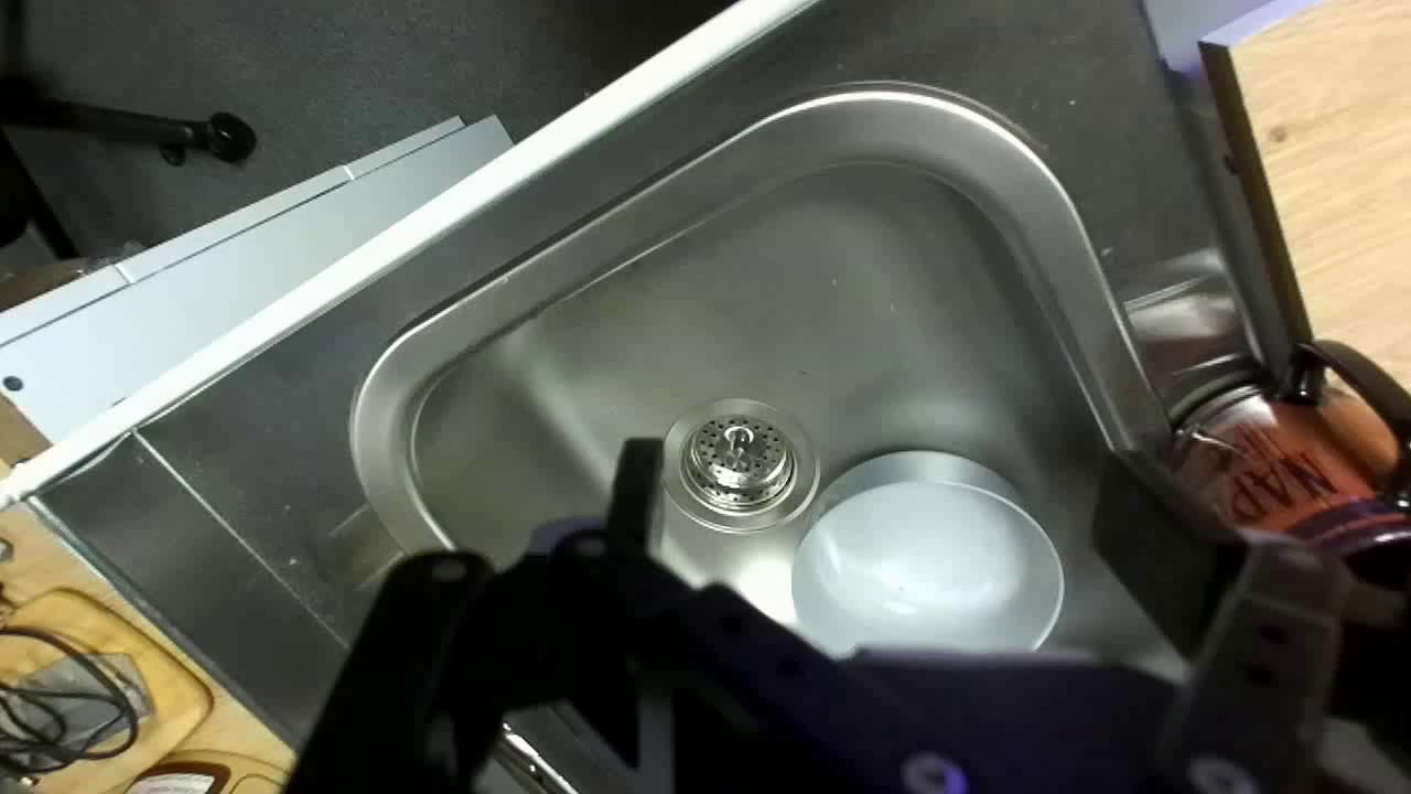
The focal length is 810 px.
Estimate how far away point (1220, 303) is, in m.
0.355
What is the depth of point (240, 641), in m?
0.459
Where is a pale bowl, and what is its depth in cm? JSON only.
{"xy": [926, 562], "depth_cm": 58.2}
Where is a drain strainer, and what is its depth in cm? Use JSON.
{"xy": [740, 454], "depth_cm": 58.1}
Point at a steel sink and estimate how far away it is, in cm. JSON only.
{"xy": [772, 287], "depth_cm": 51.6}
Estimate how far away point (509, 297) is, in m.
0.383
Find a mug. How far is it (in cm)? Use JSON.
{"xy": [1283, 459], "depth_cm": 31.2}
